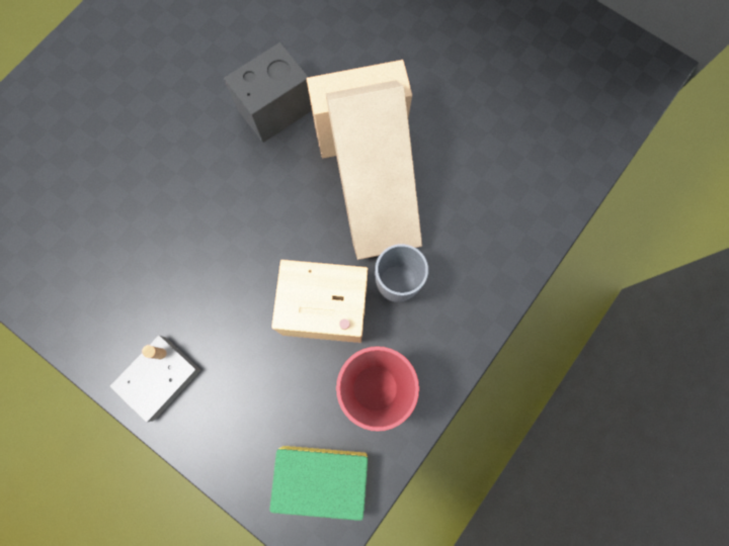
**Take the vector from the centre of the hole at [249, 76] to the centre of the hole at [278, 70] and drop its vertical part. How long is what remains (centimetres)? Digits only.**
3.7

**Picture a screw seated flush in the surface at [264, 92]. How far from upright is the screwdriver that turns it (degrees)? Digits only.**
0

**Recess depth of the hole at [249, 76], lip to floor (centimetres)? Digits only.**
0.4

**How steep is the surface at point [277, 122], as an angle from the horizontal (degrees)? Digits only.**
90

